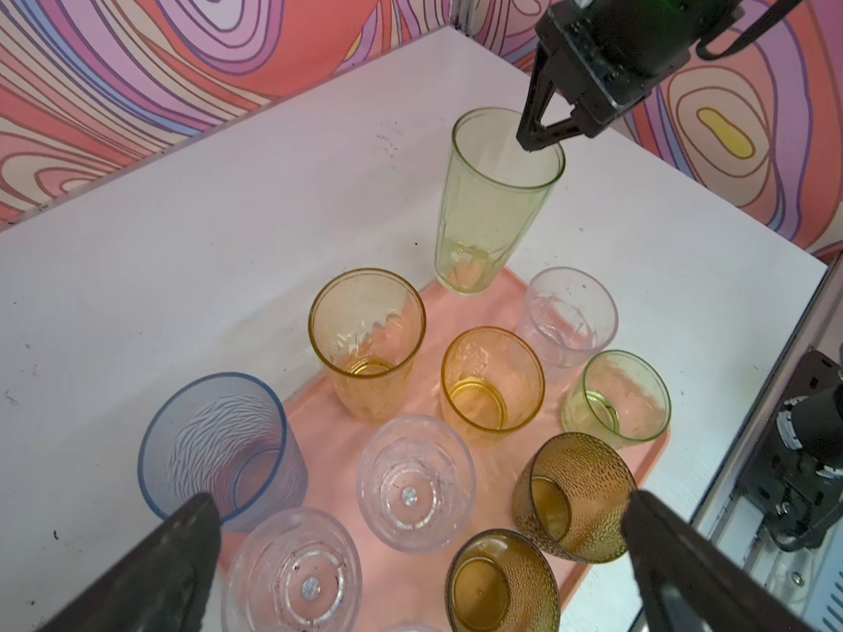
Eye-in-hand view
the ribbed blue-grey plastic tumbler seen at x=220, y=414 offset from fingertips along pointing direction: 16 cm
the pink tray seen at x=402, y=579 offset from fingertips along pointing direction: 13 cm
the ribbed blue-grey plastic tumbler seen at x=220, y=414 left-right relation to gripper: left
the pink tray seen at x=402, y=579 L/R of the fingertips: left
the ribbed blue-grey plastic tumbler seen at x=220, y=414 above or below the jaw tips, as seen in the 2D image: above
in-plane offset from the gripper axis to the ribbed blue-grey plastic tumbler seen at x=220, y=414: left by 14 cm, then down by 12 cm
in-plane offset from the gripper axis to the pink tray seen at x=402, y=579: left by 1 cm, then down by 26 cm
